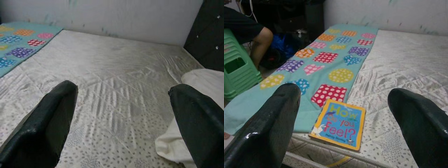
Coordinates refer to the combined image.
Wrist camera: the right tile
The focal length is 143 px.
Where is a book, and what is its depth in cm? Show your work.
Location: (339, 125)
Endpoints: (318, 117), (362, 130)
Apparent size = sqrt((362 - 318)**2 + (130 - 117)**2) = 46 px
Real size ~ 17.4 cm
Distance = focal length * real size / apparent size = 143 * 17.4 / 46 = 54.1 cm
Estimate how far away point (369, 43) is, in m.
1.191
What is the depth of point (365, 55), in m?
1.002
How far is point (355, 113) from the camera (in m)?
0.576
